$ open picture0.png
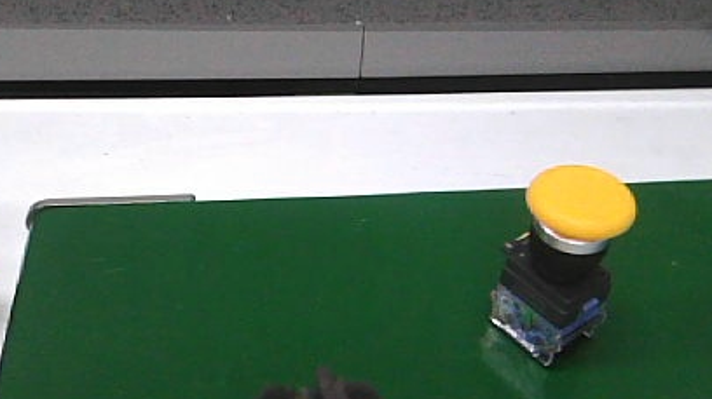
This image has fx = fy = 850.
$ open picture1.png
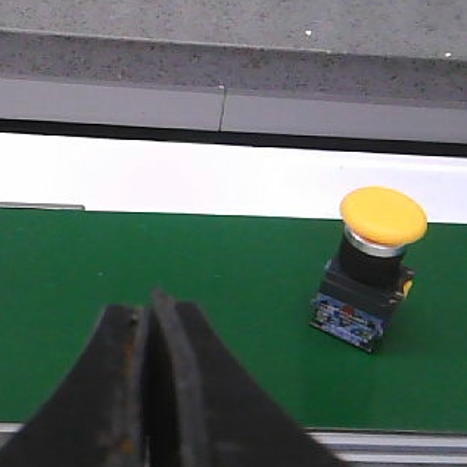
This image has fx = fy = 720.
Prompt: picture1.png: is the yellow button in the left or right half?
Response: right

